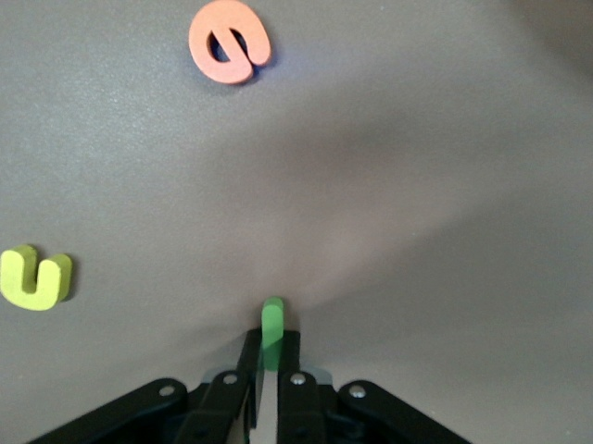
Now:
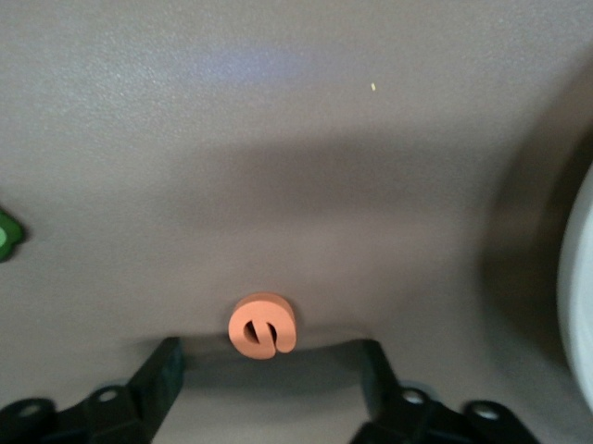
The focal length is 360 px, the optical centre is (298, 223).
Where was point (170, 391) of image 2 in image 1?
on the gripper
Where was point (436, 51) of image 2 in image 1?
out of view
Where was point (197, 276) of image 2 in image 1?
[144, 14]
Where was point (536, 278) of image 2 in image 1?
out of view
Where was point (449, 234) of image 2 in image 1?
out of view
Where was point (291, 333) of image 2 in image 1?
[261, 37]
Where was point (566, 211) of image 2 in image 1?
out of view
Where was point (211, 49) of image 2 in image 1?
out of view
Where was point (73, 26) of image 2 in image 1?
out of view
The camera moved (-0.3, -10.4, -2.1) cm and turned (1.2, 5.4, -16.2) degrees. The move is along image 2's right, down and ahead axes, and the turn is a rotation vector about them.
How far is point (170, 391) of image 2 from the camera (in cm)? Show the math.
Match in image 1: it moves with the camera, so can't triangulate
Depth by eye ≈ 13.9 cm
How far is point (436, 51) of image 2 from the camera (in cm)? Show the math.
Match in image 1: out of view, so can't triangulate
Depth by eye ≈ 12.1 cm
